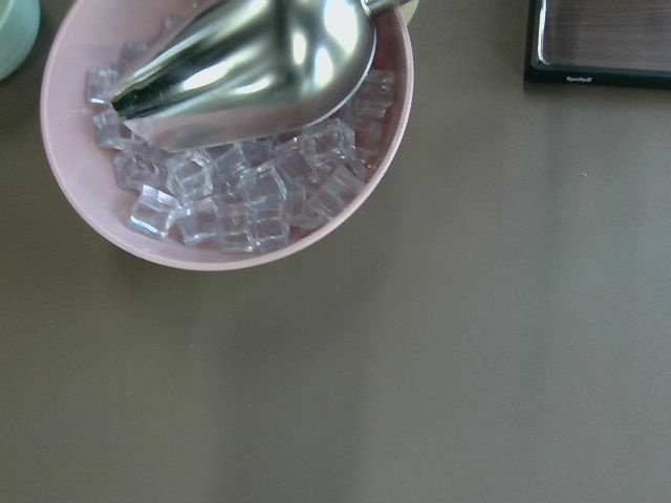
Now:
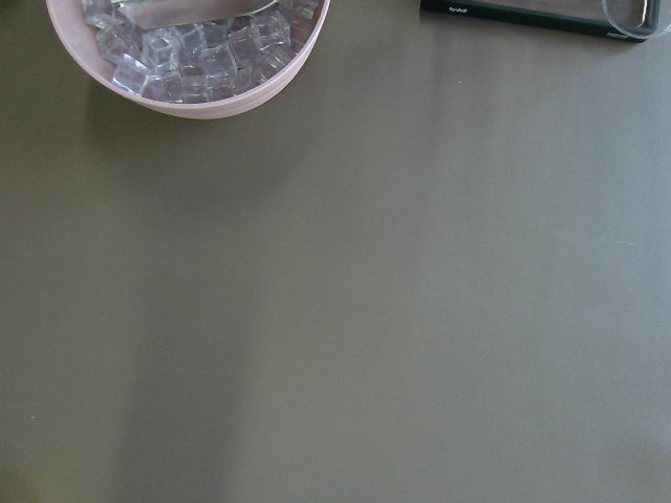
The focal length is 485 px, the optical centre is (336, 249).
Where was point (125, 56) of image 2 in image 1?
[145, 187]
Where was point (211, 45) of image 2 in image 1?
[253, 163]
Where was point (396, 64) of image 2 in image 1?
[496, 157]
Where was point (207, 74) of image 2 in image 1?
[248, 202]
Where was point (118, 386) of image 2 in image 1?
out of view
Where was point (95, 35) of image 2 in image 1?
[113, 158]
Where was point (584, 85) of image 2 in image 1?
out of view
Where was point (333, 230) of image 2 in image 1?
[421, 386]
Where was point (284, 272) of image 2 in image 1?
[357, 446]
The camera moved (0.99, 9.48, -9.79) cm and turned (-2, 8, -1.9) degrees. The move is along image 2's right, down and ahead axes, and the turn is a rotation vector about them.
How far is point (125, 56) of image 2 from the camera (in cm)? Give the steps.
Match in image 1: (145, 187)
Lens distortion: small
With the camera's turn undone = (145, 187) rotated by (2, -8, 1.9) degrees = (63, 157)
Shift in y = 157 − 56 = 101 px
Pixels from centre = 157 − 249 = -92 px
Depth = (focal length × move down − pixels from centre × move ahead) ÷ shift = (485 × 9.48 − (-92) × (-9.79)) ÷ 101 = (4597.8 − 900.68) ÷ 101 = 3697.12 ÷ 101 = 36.6 cm
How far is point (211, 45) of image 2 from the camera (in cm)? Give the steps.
Match in image 1: (253, 163)
Lens distortion: small
With the camera's turn undone = (253, 163) rotated by (2, -8, 1.9) degrees = (184, 138)
Shift in y = 138 − 45 = 93 px
Pixels from centre = 138 − 249 = -111 px
Depth = (focal length × move down − pixels from centre × move ahead) ÷ shift = (485 × 9.48 − (-111) × (-9.79)) ÷ 93 = (4597.8 − 1086.69) ÷ 93 = 3511.11 ÷ 93 = 37.8 cm
